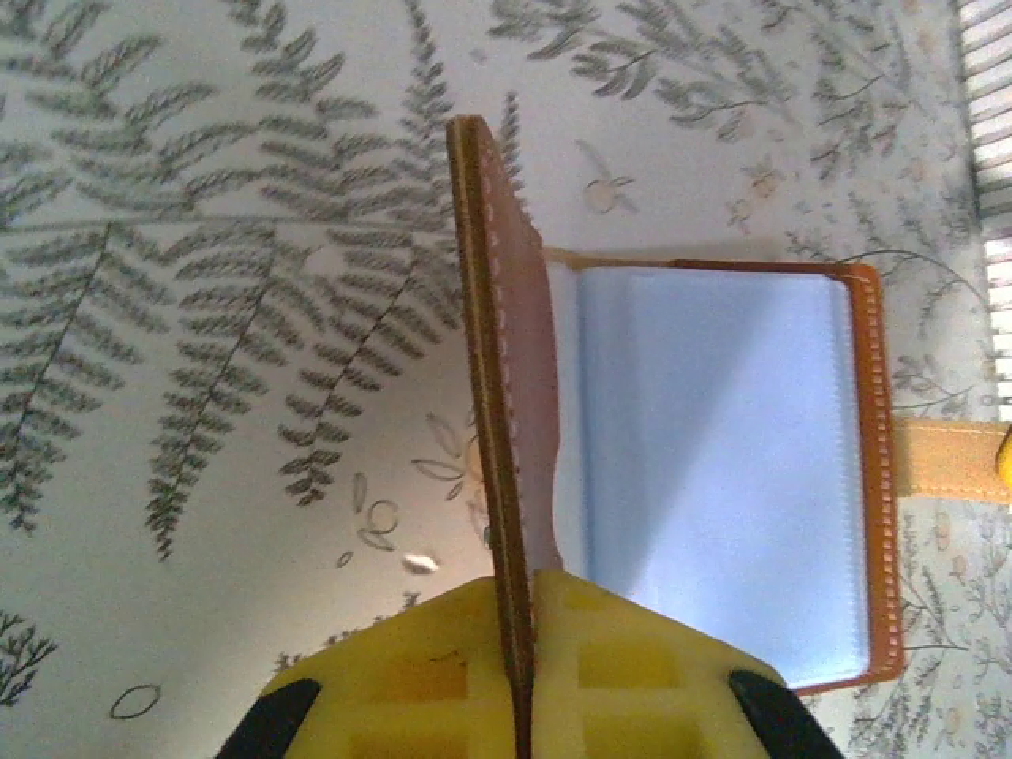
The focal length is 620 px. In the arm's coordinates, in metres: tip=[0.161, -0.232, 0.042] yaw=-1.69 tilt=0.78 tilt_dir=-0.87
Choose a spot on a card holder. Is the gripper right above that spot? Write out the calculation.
Card holder: pixel (712, 459)
Where the gripper would land: (437, 572)
Offset right in the picture ≈ 0.058 m
Offset up in the picture ≈ 0.020 m
Picture right, in the arm's axes = (cos(yaw), sin(yaw)) = (cos(-1.69), sin(-1.69)) = (-0.119, -0.993)
Picture up, in the arm's axes = (-sin(yaw), cos(yaw)) = (0.993, -0.119)
Move = offset right × picture right + offset up × picture up = 0.058 × (-0.119, -0.993) + 0.020 × (0.993, -0.119) = (0.013, -0.060) m
Target = tip + move = (0.161, -0.232) + (0.013, -0.060) = (0.174, -0.292) m
Distance to move = √(0.013² + (-0.060)²) = 0.061 m
Lined up (within 0.02 m)? 0.061 ≥ 0.02, so no
